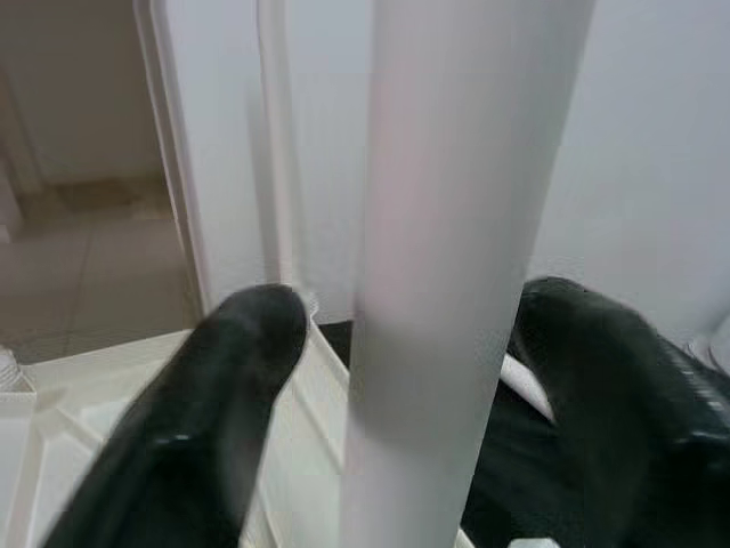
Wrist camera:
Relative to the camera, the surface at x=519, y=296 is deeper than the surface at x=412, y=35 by 2 centimetres.
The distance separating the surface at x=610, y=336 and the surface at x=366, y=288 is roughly 4 centimetres.
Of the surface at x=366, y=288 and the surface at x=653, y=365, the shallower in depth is the surface at x=653, y=365.
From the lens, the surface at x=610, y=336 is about 7 centimetres away.
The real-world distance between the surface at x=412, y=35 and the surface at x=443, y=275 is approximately 4 centimetres.
